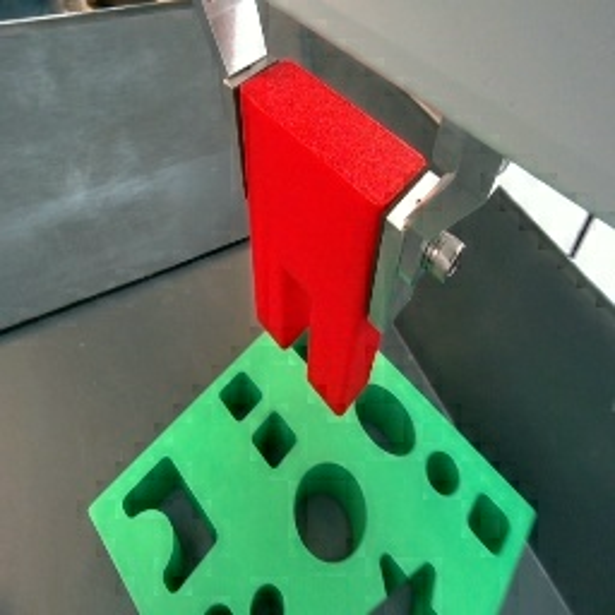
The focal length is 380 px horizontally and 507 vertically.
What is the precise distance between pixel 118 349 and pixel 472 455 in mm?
328

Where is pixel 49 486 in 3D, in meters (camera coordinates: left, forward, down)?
(0.205, 0.303, 0.110)

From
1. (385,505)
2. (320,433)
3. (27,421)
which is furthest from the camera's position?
(27,421)

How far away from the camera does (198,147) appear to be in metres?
0.426

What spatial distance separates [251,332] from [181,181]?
0.153m

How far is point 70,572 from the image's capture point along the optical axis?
276 millimetres

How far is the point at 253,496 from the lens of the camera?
0.873 feet

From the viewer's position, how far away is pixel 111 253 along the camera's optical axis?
394 mm

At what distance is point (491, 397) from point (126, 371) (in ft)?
1.109

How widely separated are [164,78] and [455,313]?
35.8cm

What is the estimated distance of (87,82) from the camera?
1.252ft

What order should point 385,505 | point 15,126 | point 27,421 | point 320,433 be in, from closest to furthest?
1. point 385,505
2. point 320,433
3. point 27,421
4. point 15,126

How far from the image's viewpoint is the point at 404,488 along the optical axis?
277 millimetres

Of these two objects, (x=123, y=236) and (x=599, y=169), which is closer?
(x=599, y=169)

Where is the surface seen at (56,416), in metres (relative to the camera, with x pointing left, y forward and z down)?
(0.217, 0.331, 0.073)

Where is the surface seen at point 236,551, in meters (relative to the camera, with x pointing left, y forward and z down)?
(0.042, 0.248, 0.122)

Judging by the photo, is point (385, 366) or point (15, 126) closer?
point (385, 366)

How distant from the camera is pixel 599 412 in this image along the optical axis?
0.266 meters

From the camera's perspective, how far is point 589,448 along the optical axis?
0.273 meters

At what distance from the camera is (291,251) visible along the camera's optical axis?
0.490 feet

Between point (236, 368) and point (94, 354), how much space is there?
0.510 ft

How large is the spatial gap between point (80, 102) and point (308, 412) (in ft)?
1.081

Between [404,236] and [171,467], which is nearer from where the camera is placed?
[404,236]
